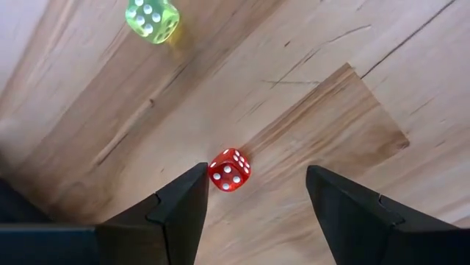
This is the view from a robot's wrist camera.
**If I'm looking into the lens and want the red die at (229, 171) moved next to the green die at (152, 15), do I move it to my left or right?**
right

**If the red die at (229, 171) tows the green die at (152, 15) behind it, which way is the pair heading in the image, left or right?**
right

